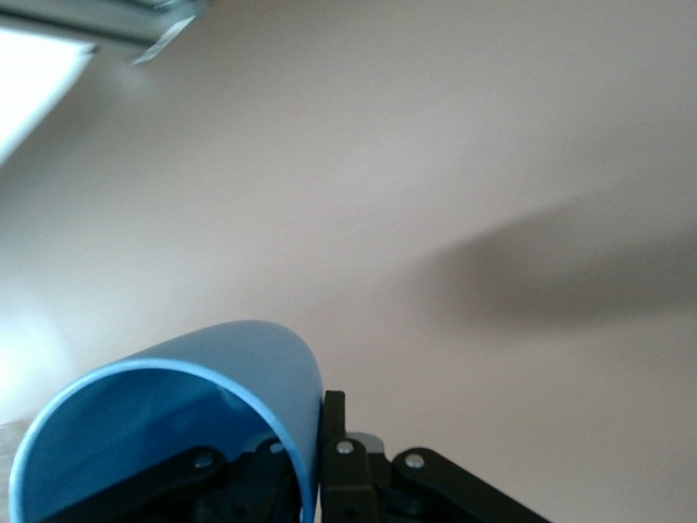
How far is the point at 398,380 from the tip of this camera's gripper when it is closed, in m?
0.21

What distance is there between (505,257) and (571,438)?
0.470 feet

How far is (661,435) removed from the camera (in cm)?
27.8

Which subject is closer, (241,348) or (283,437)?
(283,437)

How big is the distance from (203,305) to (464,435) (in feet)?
0.94

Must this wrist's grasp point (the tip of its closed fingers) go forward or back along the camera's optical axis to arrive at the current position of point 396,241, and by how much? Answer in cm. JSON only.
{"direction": "forward", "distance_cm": 16.2}

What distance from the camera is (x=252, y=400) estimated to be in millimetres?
105

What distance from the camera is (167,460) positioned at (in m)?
0.11

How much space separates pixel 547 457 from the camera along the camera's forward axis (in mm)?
318

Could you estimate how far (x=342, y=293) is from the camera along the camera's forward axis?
361 millimetres

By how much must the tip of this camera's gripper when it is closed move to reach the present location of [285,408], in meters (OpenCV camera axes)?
(-0.007, -0.020, -0.049)

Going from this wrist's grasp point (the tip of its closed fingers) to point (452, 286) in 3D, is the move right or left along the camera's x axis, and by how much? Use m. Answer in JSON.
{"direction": "right", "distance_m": 0.086}

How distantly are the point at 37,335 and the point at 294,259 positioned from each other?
0.50m

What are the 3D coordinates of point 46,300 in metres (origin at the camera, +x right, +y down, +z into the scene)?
(-0.429, 0.052, 0.587)

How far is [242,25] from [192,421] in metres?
0.30

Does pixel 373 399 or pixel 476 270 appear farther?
pixel 373 399

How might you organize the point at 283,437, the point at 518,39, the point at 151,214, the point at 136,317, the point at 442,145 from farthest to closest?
the point at 136,317 > the point at 151,214 > the point at 442,145 > the point at 518,39 > the point at 283,437

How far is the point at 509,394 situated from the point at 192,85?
37.1cm

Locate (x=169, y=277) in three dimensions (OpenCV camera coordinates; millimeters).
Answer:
(-198, 15, 456)

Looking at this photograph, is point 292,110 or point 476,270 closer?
point 476,270

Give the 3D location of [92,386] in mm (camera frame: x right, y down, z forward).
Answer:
(-79, 37, 127)

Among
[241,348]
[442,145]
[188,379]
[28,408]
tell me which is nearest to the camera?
[241,348]

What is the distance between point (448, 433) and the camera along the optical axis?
352 mm

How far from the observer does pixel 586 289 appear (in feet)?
0.90

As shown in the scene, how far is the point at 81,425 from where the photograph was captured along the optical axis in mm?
130

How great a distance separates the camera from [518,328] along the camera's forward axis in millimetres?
301

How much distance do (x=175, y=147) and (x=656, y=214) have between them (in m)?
0.39
